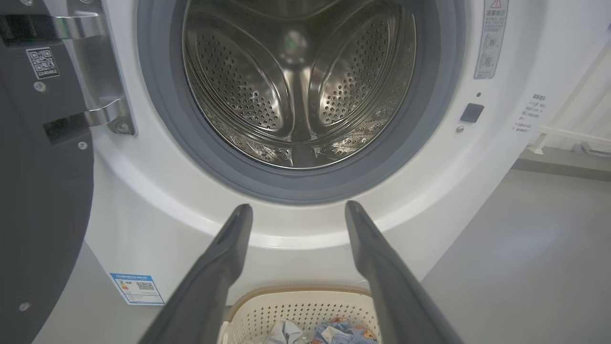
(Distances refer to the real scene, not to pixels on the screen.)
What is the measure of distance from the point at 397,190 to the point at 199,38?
18.36 inches

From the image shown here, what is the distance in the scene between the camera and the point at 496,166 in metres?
0.301

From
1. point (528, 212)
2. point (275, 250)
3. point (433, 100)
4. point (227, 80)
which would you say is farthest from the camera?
point (528, 212)

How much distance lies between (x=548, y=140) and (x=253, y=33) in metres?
1.478

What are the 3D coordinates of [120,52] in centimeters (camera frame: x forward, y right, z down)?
(20.3, -16.3, -10.0)

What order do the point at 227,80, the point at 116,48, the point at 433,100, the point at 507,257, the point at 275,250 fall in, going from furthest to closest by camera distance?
the point at 507,257
the point at 227,80
the point at 275,250
the point at 433,100
the point at 116,48

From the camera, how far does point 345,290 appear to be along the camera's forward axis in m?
0.411

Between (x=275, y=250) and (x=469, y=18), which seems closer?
(x=469, y=18)

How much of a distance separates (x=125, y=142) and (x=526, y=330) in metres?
0.867

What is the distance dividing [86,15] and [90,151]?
0.373 ft

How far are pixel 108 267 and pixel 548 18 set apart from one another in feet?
2.070

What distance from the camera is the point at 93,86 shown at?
19.9 centimetres

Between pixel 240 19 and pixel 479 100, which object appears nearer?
pixel 479 100

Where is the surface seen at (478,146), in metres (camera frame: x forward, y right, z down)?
(0.291, 0.220, -0.023)

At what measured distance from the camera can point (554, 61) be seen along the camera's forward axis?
22.5 centimetres

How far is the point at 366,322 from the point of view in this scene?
1.366 ft

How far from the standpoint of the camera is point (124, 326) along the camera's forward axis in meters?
0.417

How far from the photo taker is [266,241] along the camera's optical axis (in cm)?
36.1

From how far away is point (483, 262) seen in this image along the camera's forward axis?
2.204 ft

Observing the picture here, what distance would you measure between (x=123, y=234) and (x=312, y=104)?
443 millimetres

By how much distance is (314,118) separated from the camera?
0.592 metres

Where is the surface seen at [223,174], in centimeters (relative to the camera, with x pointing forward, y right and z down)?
(29.4, -10.0, 1.2)
